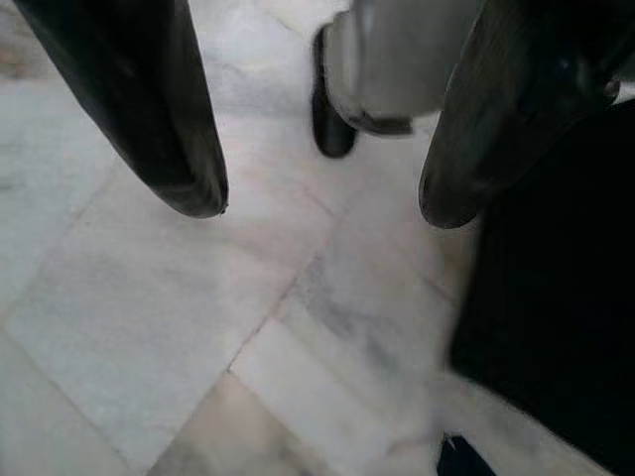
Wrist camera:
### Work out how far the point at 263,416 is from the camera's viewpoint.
649 millimeters

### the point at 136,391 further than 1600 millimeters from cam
No

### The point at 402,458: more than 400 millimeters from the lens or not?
Yes

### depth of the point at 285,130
608 millimeters

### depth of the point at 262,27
590 millimeters

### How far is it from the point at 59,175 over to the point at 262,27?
377 millimeters

